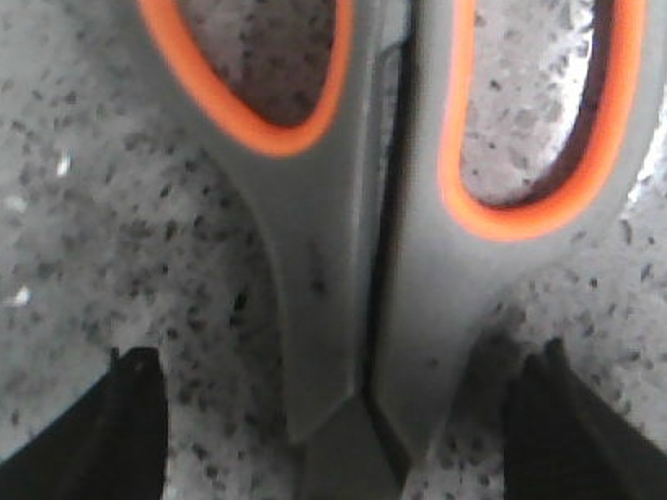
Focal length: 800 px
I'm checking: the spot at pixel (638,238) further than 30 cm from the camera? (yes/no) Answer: no
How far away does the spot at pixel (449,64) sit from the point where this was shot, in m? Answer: Its depth is about 0.109 m.
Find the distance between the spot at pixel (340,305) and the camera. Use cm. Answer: Approximately 11.9 cm.
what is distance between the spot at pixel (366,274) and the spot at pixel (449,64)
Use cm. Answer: 3.3 cm
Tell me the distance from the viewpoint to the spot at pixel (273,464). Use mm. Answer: 140 mm.
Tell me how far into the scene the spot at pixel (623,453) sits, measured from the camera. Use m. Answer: I'd estimate 0.088 m.
